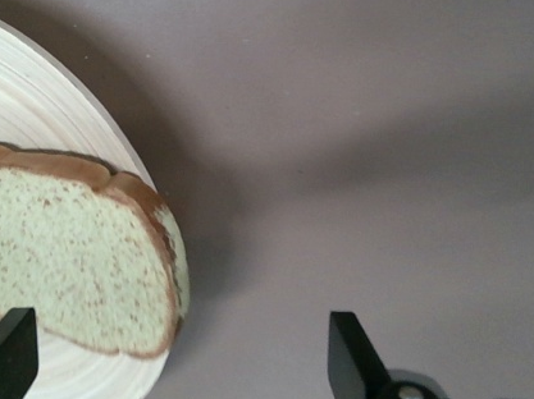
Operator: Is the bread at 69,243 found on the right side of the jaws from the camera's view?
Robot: no
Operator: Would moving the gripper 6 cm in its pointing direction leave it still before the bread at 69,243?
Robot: yes
